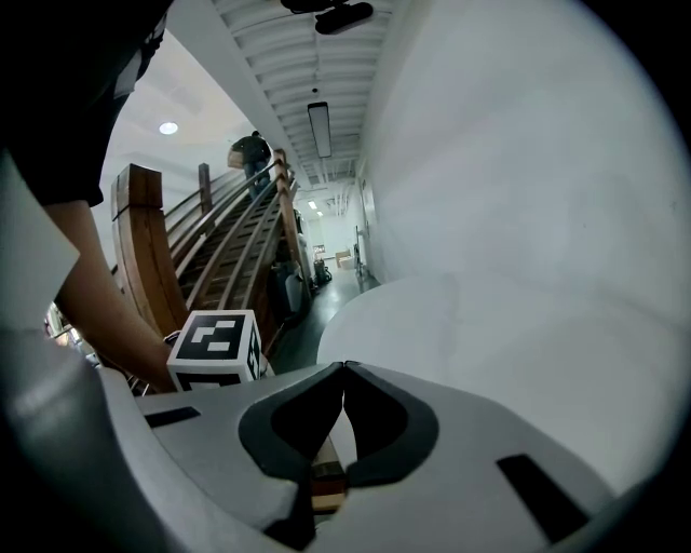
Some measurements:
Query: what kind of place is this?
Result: it looks like an indoor hallway with white walls and a white ribbed ceiling, next to some stairs.
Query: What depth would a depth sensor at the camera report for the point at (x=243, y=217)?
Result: Around 1.10m
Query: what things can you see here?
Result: i can see a gripper, a cube with black and white markers, someone's arm, a wooden staircase with railings, a person on the stairs, a white wall and some ceiling lights.
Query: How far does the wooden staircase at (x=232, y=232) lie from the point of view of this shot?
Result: Around 0.95m
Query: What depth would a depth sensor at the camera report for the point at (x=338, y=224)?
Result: Around 3.83m
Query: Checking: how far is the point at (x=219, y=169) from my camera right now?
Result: Around 2.40m
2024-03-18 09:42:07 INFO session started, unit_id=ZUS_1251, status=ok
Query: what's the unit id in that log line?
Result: the unit id is ZUS_1251.
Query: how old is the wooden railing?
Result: i can't tell its age from the photo.
